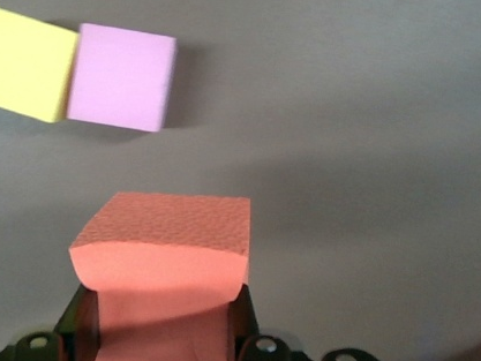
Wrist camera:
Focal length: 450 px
Tell me the move, in the camera's own directions (left/right, up/down, forward/back), that brings the pink block seen at column 122, row 76 to where the orange block seen at column 163, row 258 is.
=> 35 mm right, then 81 mm down, then 150 mm back
Does the pink block seen at column 122, row 76 measure more than 40 mm in width?
=> Yep
